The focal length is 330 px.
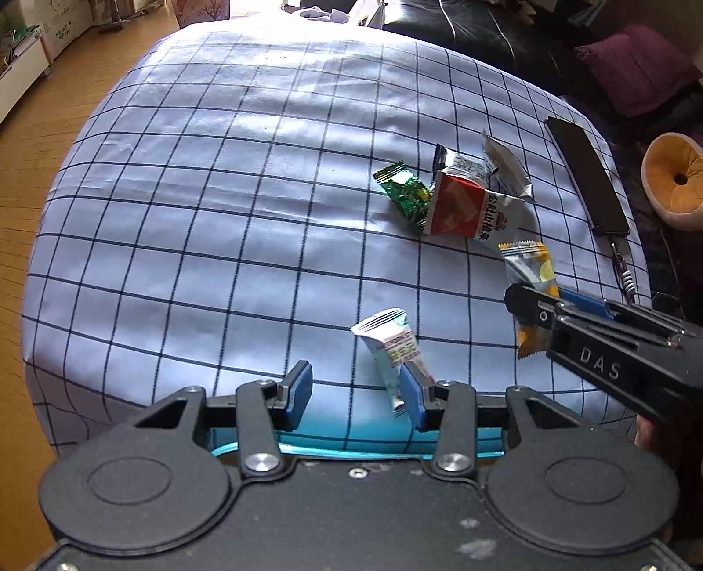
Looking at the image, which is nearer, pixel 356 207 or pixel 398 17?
pixel 356 207

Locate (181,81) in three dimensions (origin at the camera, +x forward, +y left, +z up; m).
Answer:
(0.248, 0.182, 0.210)

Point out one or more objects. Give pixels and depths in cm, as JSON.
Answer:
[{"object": "checked cloth", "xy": [197, 220], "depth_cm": 21.1}]

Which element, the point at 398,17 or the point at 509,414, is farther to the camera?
the point at 398,17

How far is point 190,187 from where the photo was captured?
21.7 cm

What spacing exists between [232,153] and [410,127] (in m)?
0.16

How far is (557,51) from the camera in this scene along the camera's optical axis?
1.08 meters

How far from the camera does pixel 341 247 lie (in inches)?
8.90

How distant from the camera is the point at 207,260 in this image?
0.20 m

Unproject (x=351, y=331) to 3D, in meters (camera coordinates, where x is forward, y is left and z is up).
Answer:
(0.208, 0.006, -0.028)

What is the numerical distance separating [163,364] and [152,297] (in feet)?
0.15

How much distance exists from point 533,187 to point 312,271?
0.24 meters

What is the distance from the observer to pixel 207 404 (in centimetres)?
8.8

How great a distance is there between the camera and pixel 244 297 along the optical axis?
20.2 centimetres

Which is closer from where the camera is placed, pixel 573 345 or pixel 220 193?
pixel 573 345

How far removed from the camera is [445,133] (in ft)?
0.93

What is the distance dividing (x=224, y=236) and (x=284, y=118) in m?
0.12

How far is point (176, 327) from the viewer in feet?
0.61
